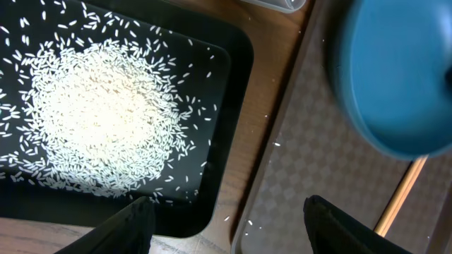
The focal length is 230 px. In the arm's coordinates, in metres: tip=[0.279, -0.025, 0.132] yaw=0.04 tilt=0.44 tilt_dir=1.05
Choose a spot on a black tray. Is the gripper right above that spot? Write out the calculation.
Black tray: at (35, 203)
Where the gripper would land: (193, 148)
Gap right in the image ≈ -0.135 m
Gap up in the image ≈ -0.042 m
Image right, in the arm's axes = (cos(yaw), sin(yaw)) = (cos(0.04), sin(0.04)) = (0.999, 0.040)
Image up, in the arm's axes = (-sin(yaw), cos(yaw)) = (-0.040, 0.999)
Move = gap right * image right + gap up * image up = -0.135 * (0.999, 0.040) + (-0.042) * (-0.040, 0.999) = (-0.133, -0.047) m
Goal = tip + move = (0.279, -0.025) + (-0.133, -0.047) = (0.146, -0.072) m
Distance to move = sqrt((-0.133)^2 + (-0.047)^2) = 0.141 m
Lined up (within 0.02 m)? 0.141 >= 0.02, so no
